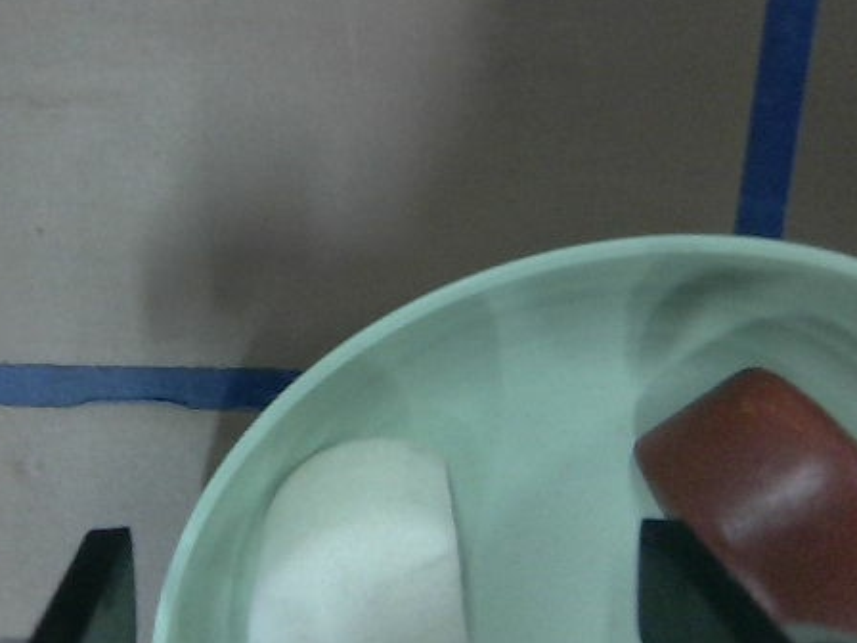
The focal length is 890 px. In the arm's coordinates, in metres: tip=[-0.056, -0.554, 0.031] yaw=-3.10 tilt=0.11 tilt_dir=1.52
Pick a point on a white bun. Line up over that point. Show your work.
White bun: at (354, 578)
Where the gripper would land: (380, 555)
Error right in the image ≈ -0.005 m
Error up in the image ≈ -0.002 m
Image right, in the arm's axes = (cos(yaw), sin(yaw)) = (cos(-3.10), sin(-3.10)) = (-0.999, -0.042)
Image up, in the arm's axes = (-sin(yaw), cos(yaw)) = (0.042, -0.999)
Move = error right × image right + error up × image up = -0.005 × (-0.999, -0.042) + (-0.002) × (0.042, -0.999) = (0.005, 0.002) m
New position = tip + move = (-0.056, -0.554) + (0.005, 0.002) = (-0.051, -0.552) m
Length of the move = √(0.005² + 0.002²) = 0.005 m
Already lined up (within 0.02 m)? 0.005 < 0.02, so yes
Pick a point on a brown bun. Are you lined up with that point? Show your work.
Brown bun: at (775, 492)
Where the gripper would land: (380, 555)
Error right in the image ≈ 0.071 m
Error up in the image ≈ 0.010 m
Image right, in the arm's axes = (cos(yaw), sin(yaw)) = (cos(-3.10), sin(-3.10)) = (-0.999, -0.042)
Image up, in the arm's axes = (-sin(yaw), cos(yaw)) = (0.042, -0.999)
Move = error right × image right + error up × image up = 0.071 × (-0.999, -0.042) + 0.010 × (0.042, -0.999) = (-0.071, -0.013) m
New position = tip + move = (-0.056, -0.554) + (-0.071, -0.013) = (-0.127, -0.567) m
Length of the move = √((-0.071)² + (-0.013)²) = 0.072 m
Lined up (within 0.02 m)? 0.072 ≥ 0.02, so no
